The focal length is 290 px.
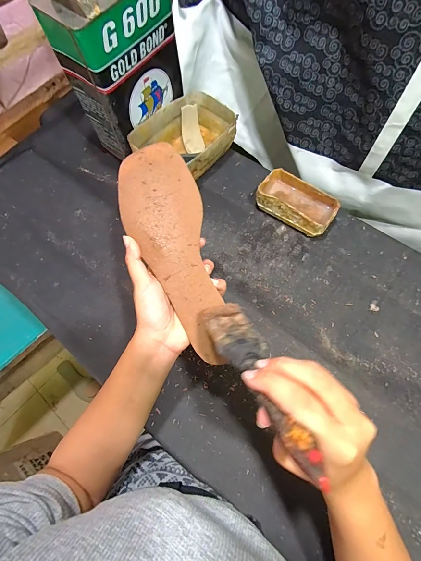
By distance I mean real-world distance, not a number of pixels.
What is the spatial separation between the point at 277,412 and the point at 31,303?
428 millimetres

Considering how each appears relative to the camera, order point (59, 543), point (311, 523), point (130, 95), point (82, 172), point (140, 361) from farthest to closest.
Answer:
point (82, 172) → point (130, 95) → point (311, 523) → point (140, 361) → point (59, 543)

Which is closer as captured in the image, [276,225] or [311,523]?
[311,523]

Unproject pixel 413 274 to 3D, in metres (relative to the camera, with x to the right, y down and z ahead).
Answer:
(0.316, -0.009, 0.466)

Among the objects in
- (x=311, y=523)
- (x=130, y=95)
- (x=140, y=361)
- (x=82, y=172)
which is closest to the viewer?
(x=140, y=361)

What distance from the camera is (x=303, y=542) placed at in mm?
338

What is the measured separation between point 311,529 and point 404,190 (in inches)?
23.41

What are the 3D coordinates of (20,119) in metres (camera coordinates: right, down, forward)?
(-0.396, -0.336, 0.610)

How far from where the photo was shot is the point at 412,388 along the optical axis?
1.407ft

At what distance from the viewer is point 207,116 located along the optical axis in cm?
57.2

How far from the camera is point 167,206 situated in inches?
12.36

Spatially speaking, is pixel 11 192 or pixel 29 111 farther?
pixel 29 111

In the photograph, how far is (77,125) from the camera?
617 millimetres

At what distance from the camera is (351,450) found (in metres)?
0.186

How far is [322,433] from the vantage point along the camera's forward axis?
0.607 feet

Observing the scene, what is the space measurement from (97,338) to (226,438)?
0.766ft

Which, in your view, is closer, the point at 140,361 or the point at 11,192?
the point at 140,361

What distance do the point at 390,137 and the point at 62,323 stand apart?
2.067ft

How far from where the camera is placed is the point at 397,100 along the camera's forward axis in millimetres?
465

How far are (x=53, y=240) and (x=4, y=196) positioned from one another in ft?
0.491

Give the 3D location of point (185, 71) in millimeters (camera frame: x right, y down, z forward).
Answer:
(-53, -438, 619)

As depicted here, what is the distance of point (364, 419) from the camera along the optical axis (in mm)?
196

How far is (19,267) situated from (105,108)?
11.61 inches
